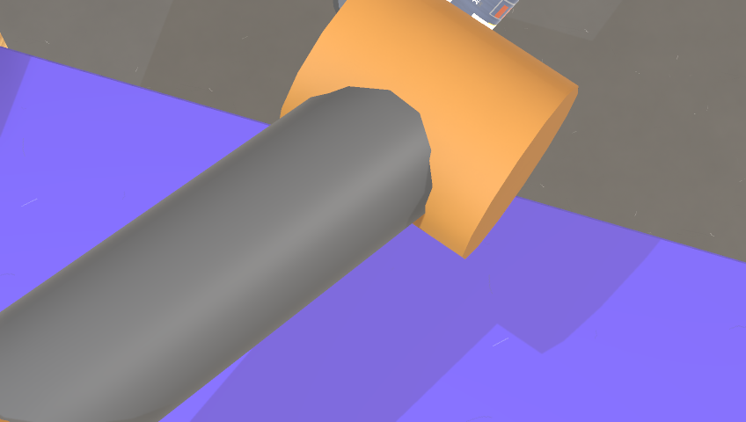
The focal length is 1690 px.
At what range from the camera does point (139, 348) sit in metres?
0.71

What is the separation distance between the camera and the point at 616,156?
6.550 ft

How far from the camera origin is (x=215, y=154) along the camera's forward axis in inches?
53.12

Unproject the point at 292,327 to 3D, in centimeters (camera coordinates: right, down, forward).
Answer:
(-6.2, 9.0, 131.1)

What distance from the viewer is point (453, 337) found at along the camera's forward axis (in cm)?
131.1

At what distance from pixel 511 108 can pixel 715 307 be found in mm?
569

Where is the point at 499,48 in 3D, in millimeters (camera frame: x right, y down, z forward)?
(62, -79, 827)

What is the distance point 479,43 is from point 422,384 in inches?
20.61

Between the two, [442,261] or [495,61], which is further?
[442,261]

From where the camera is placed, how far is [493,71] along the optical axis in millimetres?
814

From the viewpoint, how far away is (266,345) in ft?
4.29

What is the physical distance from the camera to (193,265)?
28.89 inches

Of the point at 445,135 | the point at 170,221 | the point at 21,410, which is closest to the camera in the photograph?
the point at 21,410

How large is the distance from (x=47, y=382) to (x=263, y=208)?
5.09 inches

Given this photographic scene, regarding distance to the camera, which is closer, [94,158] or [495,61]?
[495,61]

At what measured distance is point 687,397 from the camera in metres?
1.30

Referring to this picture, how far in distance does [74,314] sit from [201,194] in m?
0.09

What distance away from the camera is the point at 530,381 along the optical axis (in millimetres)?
1302

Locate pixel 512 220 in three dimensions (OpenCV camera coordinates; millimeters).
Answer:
(110, 7, 1339)

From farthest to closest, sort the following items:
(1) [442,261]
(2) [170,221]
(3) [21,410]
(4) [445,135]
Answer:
(1) [442,261] > (4) [445,135] > (2) [170,221] > (3) [21,410]

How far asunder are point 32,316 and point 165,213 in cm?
8.0

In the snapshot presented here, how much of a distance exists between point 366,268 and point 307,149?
0.55 m
